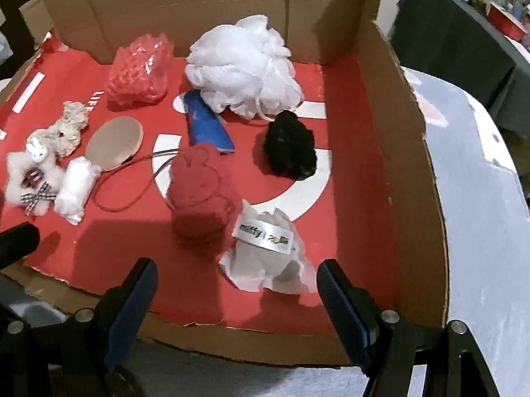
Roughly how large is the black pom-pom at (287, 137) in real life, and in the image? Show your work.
Physical span ≈ 4.7 cm
Opposite edges: (284, 111), (293, 179)
Span in pixels = √((293 − 284)² + (179 − 111)²) = 69 px
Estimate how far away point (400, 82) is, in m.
0.12
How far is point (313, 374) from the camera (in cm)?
12.1
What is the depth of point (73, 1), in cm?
18.8
